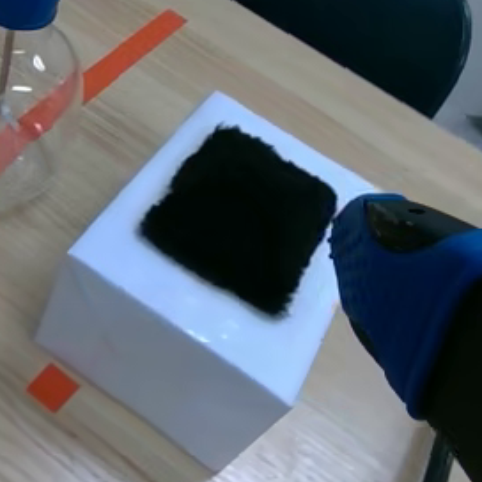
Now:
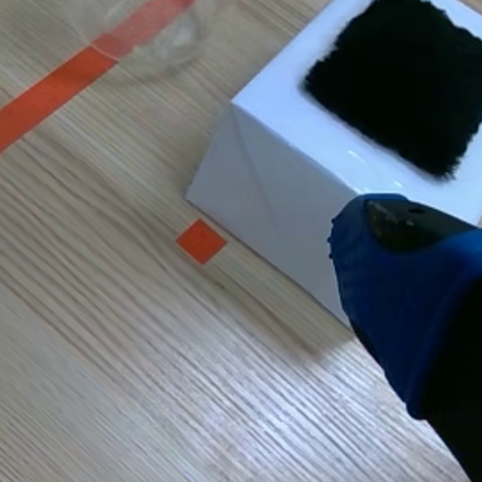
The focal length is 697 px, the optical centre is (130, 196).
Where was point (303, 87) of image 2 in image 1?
[140, 233]
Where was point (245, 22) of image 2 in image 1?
[94, 152]
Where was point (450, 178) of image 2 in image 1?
[285, 315]
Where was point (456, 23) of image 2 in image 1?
[284, 158]
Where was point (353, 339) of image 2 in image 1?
[213, 476]
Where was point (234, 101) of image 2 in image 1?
[71, 251]
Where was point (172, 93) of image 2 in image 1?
[21, 230]
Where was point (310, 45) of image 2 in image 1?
[146, 188]
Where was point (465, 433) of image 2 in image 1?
on the gripper
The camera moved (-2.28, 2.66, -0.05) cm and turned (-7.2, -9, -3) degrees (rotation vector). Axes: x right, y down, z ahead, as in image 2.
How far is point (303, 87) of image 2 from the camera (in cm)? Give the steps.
In image 1: (140, 233)
Lens distortion: small
Without the rotation = (140, 233) rotated by (7.2, 9, 3) degrees = (251, 148)
Shift in y = 148 − 87 = 61 px
Pixels from centre = 148 − 196 = -48 px
Depth = (focal length × move down − pixels from centre × move ahead) / shift = (697 × 2.66 − (-48) × (-0.05)) / 61 = (1854.02 − 2.4) / 61 = 1851.62 / 61 = 30.4 cm
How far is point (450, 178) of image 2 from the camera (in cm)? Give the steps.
In image 1: (285, 315)
Lens distortion: small
Without the rotation = (285, 315) rotated by (7.2, 9, 3) degrees = (397, 241)
Shift in y = 241 − 178 = 63 px
Pixels from centre = 241 − 196 = 45 px
Depth = (focal length × move down − pixels from centre × move ahead) / shift = (697 × 2.66 − 45 × (-0.05)) / 63 = (1854.02 − (-2.25)) / 63 = 1856.27 / 63 = 29.5 cm
